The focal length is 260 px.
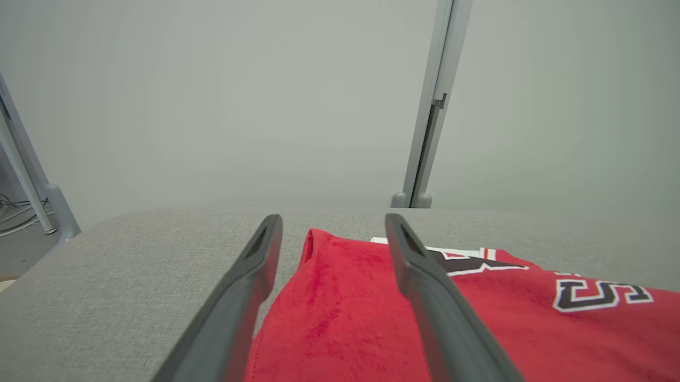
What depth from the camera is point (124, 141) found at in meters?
0.62

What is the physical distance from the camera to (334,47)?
0.56 m

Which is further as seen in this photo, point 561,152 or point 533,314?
point 561,152

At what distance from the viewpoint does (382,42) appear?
22.02 inches

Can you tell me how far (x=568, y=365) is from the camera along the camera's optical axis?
0.15 metres

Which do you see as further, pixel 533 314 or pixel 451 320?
pixel 533 314

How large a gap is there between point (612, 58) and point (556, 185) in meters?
0.34

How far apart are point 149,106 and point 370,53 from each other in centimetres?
52.8

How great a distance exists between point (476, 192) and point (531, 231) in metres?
0.41

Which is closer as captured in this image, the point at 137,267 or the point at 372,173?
the point at 137,267

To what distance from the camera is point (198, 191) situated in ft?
2.30

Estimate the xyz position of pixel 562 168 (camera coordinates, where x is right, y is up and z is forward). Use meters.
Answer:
(0.625, 0.095, 0.713)

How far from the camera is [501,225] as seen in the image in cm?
36.8

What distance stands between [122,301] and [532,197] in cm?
93.5

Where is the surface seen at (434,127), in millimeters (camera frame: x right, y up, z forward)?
(236, 190, 653)

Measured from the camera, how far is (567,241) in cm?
34.1

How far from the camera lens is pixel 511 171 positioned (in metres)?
0.71
